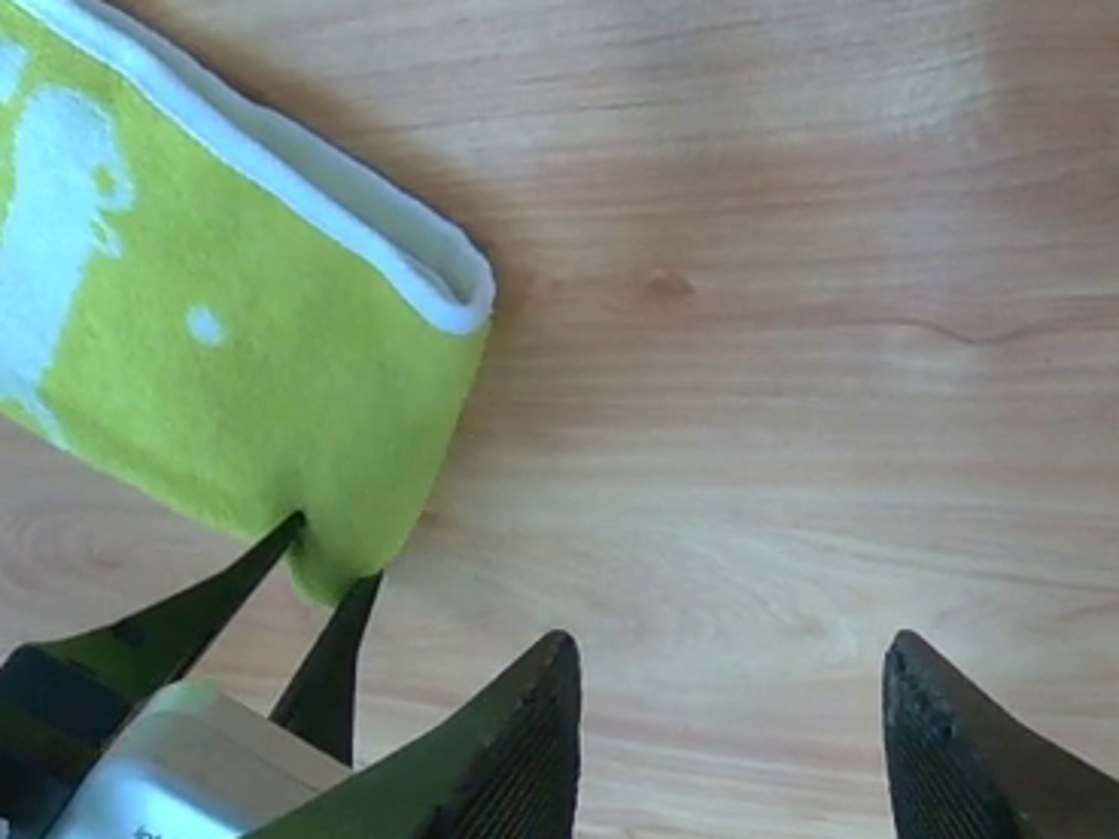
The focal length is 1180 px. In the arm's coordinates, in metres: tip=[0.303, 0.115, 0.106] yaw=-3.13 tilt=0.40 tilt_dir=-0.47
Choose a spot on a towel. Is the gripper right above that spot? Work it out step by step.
Towel: at (34, 202)
Where the gripper would land: (911, 319)
Offset right in the image ≈ -0.193 m
Offset up in the image ≈ -0.001 m
Image right, in the arm's axes = (cos(yaw), sin(yaw)) = (cos(-3.13), sin(-3.13)) = (-1.000, -0.012)
Image up, in the arm's axes = (-sin(yaw), cos(yaw)) = (0.012, -1.000)
Move = offset right × image right + offset up × image up = -0.193 × (-1.000, -0.012) + (-0.001) × (0.012, -1.000) = (0.193, 0.003) m
Goal = tip + move = (0.303, 0.115) + (0.193, 0.003) = (0.496, 0.118) m
Length of the move = √(0.193² + 0.003²) = 0.193 m
Lined up (within 0.02 m)? 0.193 ≥ 0.02, so no
